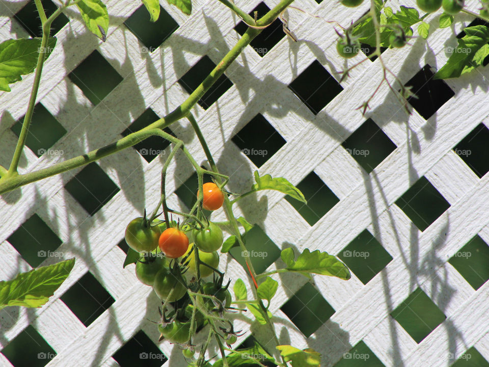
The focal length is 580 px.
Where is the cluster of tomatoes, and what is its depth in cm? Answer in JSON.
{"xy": [180, 263], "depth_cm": 44.1}
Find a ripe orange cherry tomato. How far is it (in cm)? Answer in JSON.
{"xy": [173, 242], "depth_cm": 39.6}
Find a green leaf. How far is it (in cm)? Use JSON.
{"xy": [315, 263], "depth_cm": 44.3}
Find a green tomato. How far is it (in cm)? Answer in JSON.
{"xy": [202, 259], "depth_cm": 43.9}
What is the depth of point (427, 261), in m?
0.485
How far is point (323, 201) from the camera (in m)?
0.571
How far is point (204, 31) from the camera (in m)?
0.487
